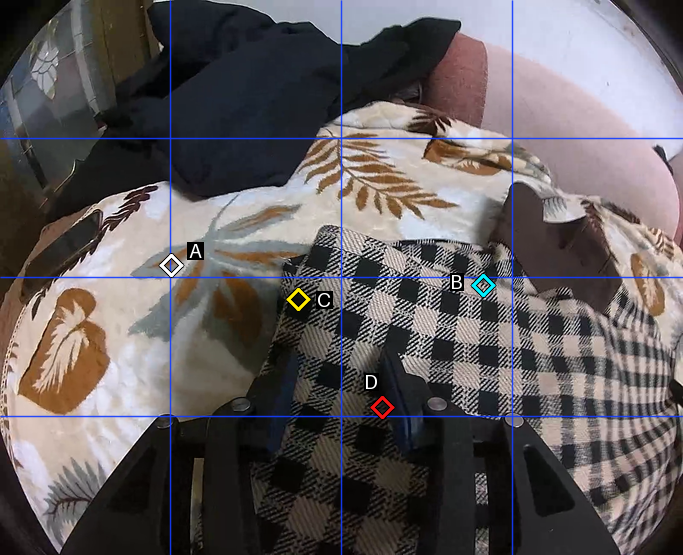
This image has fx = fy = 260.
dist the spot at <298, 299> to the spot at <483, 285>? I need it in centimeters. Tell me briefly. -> Roughly 11.1 cm.
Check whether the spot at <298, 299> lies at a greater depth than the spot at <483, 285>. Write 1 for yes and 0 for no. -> 0
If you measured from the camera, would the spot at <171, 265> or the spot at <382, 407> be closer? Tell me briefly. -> the spot at <382, 407>
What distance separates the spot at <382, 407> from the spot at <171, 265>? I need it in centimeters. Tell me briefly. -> The distance is about 17.8 cm.
